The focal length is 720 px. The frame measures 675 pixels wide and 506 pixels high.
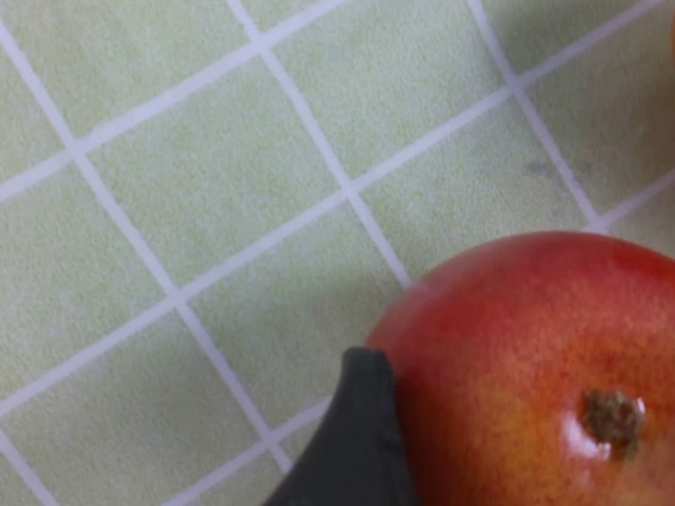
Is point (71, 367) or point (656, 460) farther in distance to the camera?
point (71, 367)

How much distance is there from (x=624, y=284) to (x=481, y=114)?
0.08m

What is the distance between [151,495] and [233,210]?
0.225 ft

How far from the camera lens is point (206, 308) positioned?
167 millimetres

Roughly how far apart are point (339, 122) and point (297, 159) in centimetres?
1.3

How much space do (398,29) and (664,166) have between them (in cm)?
7.4

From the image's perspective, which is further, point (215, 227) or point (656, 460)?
point (215, 227)

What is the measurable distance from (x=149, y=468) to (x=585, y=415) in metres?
0.10

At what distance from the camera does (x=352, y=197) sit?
171 mm

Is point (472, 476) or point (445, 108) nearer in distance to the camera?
point (472, 476)

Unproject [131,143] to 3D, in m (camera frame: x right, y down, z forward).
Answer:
(-0.047, -0.025, 0.165)

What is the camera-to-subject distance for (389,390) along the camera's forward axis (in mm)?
96

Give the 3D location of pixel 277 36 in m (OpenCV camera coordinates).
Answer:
(-0.014, -0.051, 0.169)

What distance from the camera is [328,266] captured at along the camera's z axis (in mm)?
170

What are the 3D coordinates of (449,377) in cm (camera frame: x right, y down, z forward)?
(1.6, 1.8, 10.3)

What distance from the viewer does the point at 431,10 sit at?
0.17m

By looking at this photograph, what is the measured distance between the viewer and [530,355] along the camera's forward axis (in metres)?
0.10

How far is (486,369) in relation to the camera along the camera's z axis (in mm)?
101

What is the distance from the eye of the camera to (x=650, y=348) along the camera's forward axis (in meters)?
0.10

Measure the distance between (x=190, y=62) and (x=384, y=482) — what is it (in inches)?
4.77

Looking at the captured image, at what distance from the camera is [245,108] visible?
0.17 m
